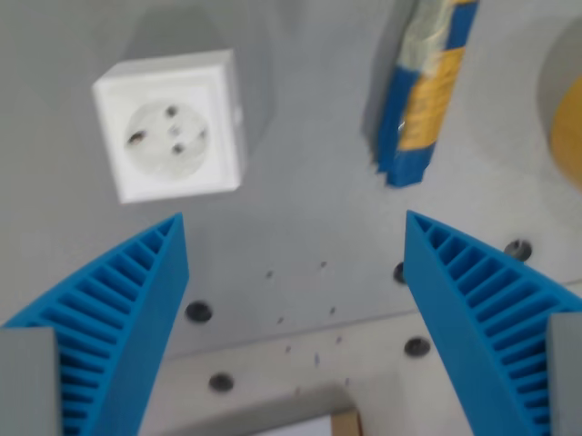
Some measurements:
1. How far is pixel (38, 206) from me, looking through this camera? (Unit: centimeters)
I'd say 33.7 cm.
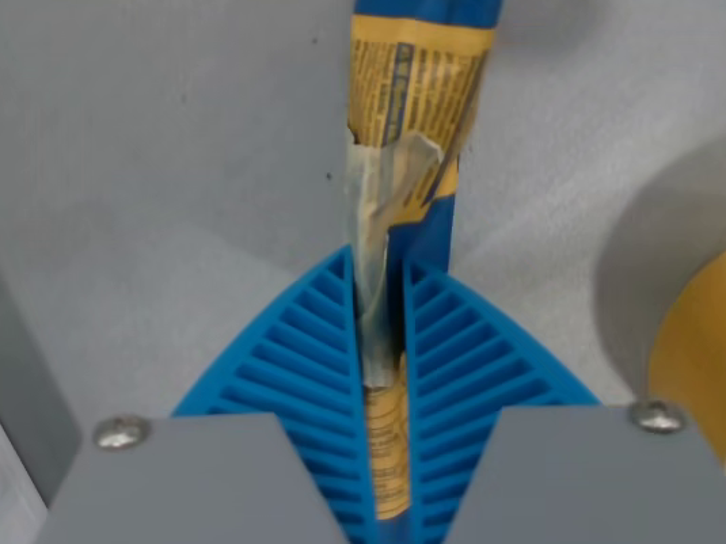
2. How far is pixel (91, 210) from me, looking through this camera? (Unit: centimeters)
I'd say 21.0 cm.
